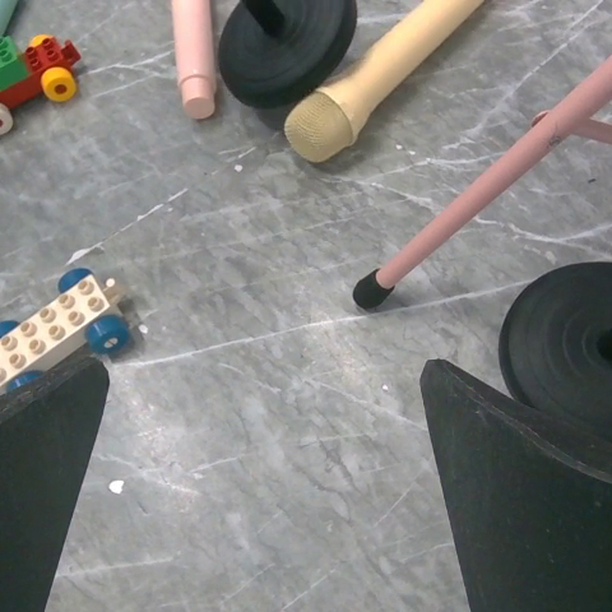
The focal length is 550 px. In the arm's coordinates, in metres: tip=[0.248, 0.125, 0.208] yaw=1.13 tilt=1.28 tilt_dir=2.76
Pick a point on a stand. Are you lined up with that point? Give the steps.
Stand: at (610, 360)
Where the gripper would land if lowered straight down: (336, 464)
Gap right in the picture ~ 0.158 m
Gap up in the picture ~ 0.050 m
Picture right, in the arm's axes = (cos(yaw), sin(yaw)) = (cos(1.13), sin(1.13)) = (0.427, 0.904)
Picture up, in the arm's axes = (-sin(yaw), cos(yaw)) = (-0.904, 0.427)
Move = gap right * picture right + gap up * picture up = 0.158 * (0.427, 0.904) + 0.050 * (-0.904, 0.427) = (0.022, 0.164) m
Target = tip + move = (0.248, 0.125) + (0.022, 0.164) = (0.270, 0.289) m
Length of the move = sqrt(0.022**2 + 0.164**2) = 0.165 m
Lined up (within 0.02 m)? 0.165 >= 0.02, so no
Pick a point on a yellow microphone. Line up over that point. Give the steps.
Yellow microphone: at (328, 117)
Where the gripper would land if lowered straight down: (336, 464)
Gap right in the picture ~ 0.008 m
Gap up in the picture ~ 0.223 m
Picture right, in the arm's axes = (cos(yaw), sin(yaw)) = (cos(1.13), sin(1.13)) = (0.427, 0.904)
Picture up, in the arm's axes = (-sin(yaw), cos(yaw)) = (-0.904, 0.427)
Move = gap right * picture right + gap up * picture up = 0.008 * (0.427, 0.904) + 0.223 * (-0.904, 0.427) = (-0.198, 0.102) m
Target = tip + move = (0.248, 0.125) + (-0.198, 0.102) = (0.050, 0.227) m
Length of the move = sqrt((-0.198)**2 + 0.102**2) = 0.223 m
Lined up already (within 0.02 m)? 0.223 >= 0.02, so no
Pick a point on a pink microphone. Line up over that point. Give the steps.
Pink microphone: at (193, 35)
Where the gripper would land if lowered straight down: (336, 464)
Gap right in the picture ~ -0.099 m
Gap up in the picture ~ 0.336 m
Picture right, in the arm's axes = (cos(yaw), sin(yaw)) = (cos(1.13), sin(1.13)) = (0.427, 0.904)
Picture up, in the arm's axes = (-sin(yaw), cos(yaw)) = (-0.904, 0.427)
Move = gap right * picture right + gap up * picture up = -0.099 * (0.427, 0.904) + 0.336 * (-0.904, 0.427) = (-0.346, 0.054) m
Target = tip + move = (0.248, 0.125) + (-0.346, 0.054) = (-0.098, 0.179) m
Length of the move = sqrt((-0.346)**2 + 0.054**2) = 0.350 m
Lined up already (within 0.02 m)? 0.350 >= 0.02, so no
